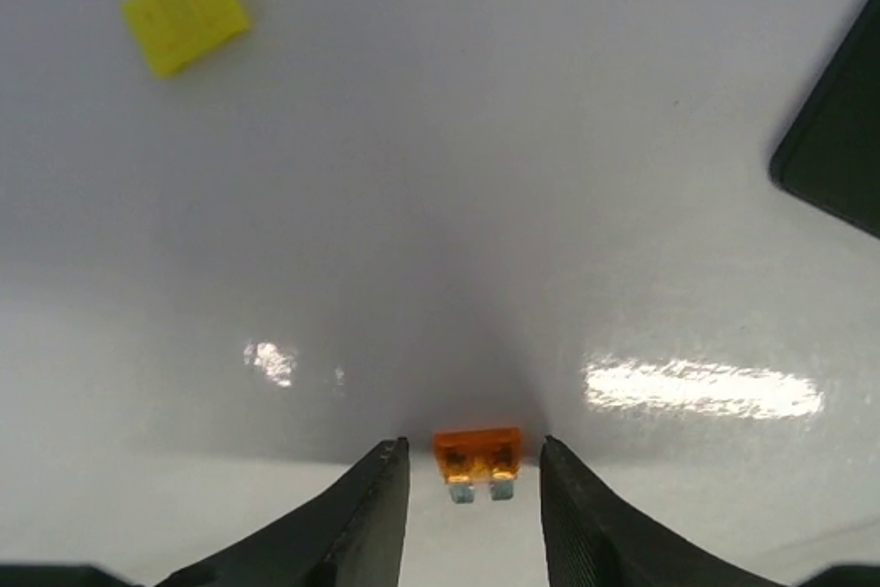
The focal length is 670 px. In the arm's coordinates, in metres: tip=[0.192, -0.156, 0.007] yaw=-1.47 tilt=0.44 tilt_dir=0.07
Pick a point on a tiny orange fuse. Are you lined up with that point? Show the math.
Tiny orange fuse: pixel (475, 457)
Spot straight below the gripper: (445, 447)
Gap right in the image ≈ 0.007 m
Gap up in the image ≈ -0.002 m
Image right, in the arm's axes = (cos(yaw), sin(yaw)) = (cos(-1.47), sin(-1.47)) = (0.101, -0.995)
Image up, in the arm's axes = (-sin(yaw), cos(yaw)) = (0.995, 0.101)
Move = gap right × image right + gap up × image up = 0.007 × (0.101, -0.995) + (-0.002) × (0.995, 0.101) = (-0.001, -0.007) m
Goal = tip + move = (0.192, -0.156) + (-0.001, -0.007) = (0.191, -0.163) m
Distance to move = √((-0.001)² + (-0.007)²) = 0.007 m
Lined up (within 0.02 m)? 0.007 < 0.02, so yes
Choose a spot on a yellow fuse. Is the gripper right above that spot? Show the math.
Yellow fuse: pixel (189, 12)
Spot straight below the gripper: (445, 447)
Gap right in the image ≈ -0.041 m
Gap up in the image ≈ 0.087 m
Image right, in the arm's axes = (cos(yaw), sin(yaw)) = (cos(-1.47), sin(-1.47)) = (0.101, -0.995)
Image up, in the arm's axes = (-sin(yaw), cos(yaw)) = (0.995, 0.101)
Move = gap right × image right + gap up × image up = -0.041 × (0.101, -0.995) + 0.087 × (0.995, 0.101) = (0.082, 0.050) m
Goal = tip + move = (0.192, -0.156) + (0.082, 0.050) = (0.274, -0.106) m
Distance to move = √(0.082² + 0.050²) = 0.096 m
Lined up (within 0.02 m)? 0.096 ≥ 0.02, so no
